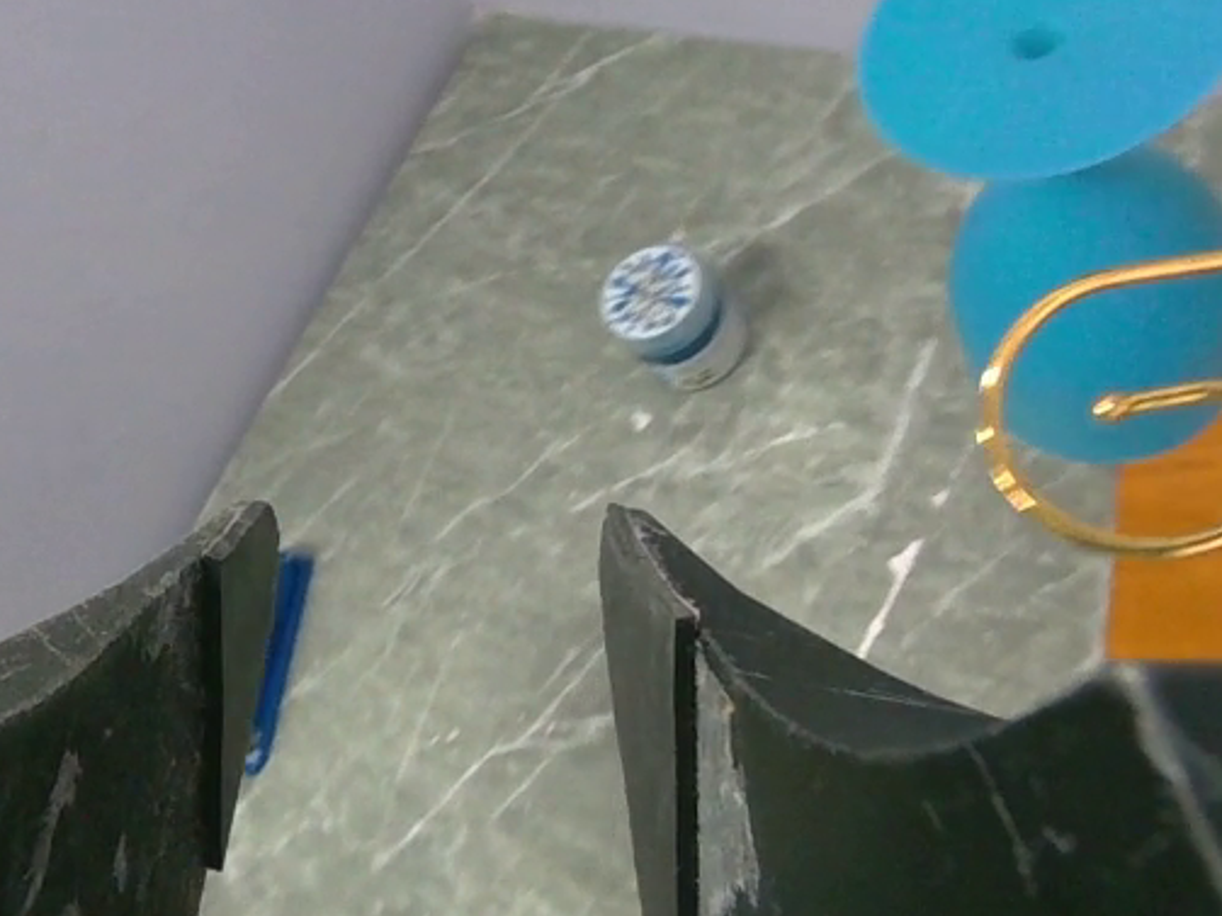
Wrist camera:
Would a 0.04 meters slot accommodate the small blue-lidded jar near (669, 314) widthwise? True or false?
false
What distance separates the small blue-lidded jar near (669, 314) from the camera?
Depth: 22.9 inches.
